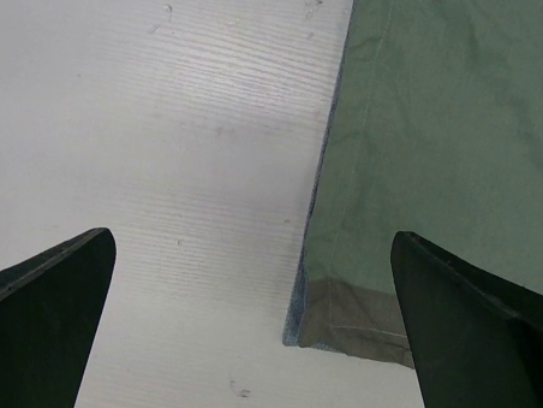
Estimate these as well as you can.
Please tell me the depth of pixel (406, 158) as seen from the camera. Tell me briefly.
30.8 cm from the camera.
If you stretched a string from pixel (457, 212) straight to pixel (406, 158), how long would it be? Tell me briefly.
Just about 5.1 cm.
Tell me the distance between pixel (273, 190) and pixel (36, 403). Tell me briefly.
Best guess: 22.4 cm.
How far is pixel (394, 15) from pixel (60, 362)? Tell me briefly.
About 27.1 cm, straight-line.
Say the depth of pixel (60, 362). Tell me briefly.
It's 11.3 cm away.
